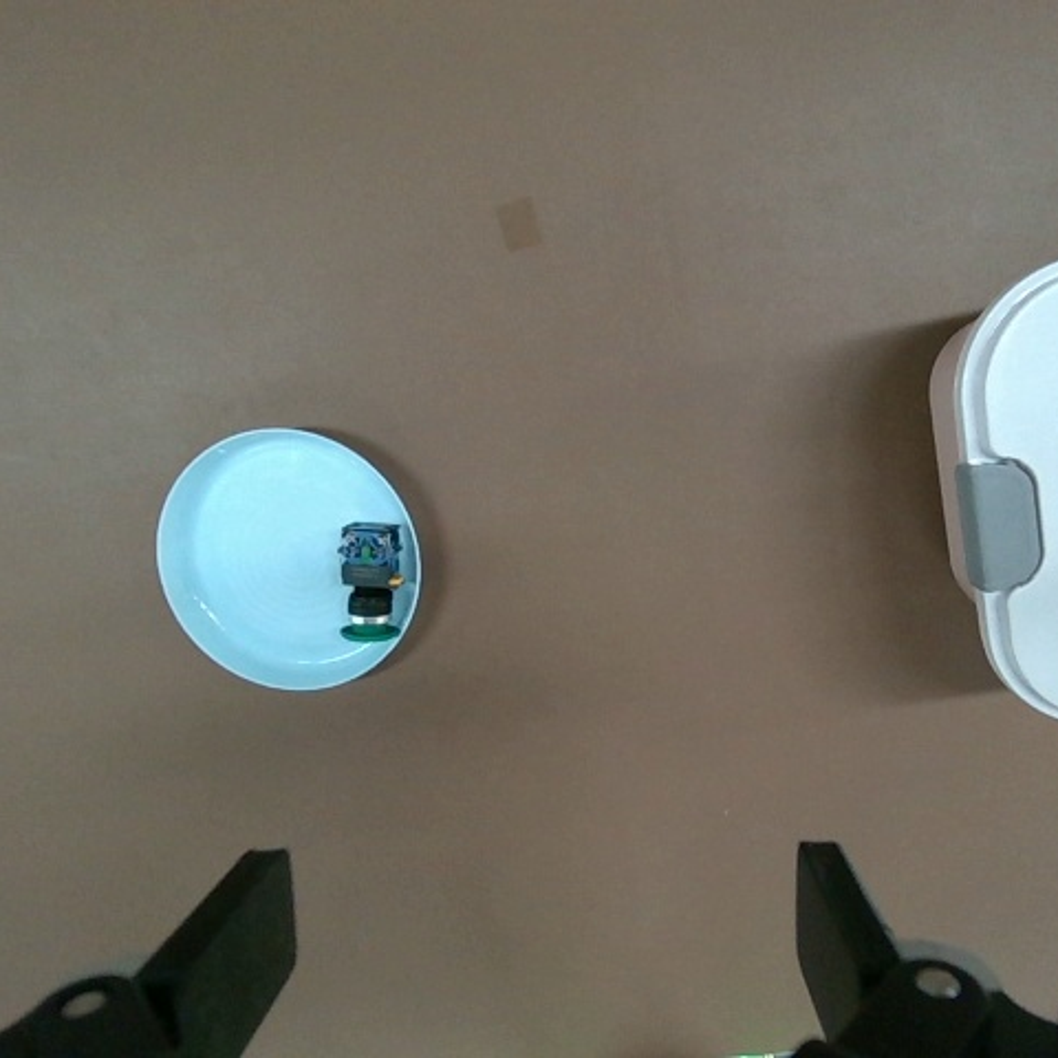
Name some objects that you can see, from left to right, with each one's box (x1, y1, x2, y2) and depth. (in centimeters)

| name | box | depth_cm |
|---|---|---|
| light blue plate | [156, 430, 421, 690] | 60.4 |
| small toy figure | [337, 522, 406, 641] | 57.1 |

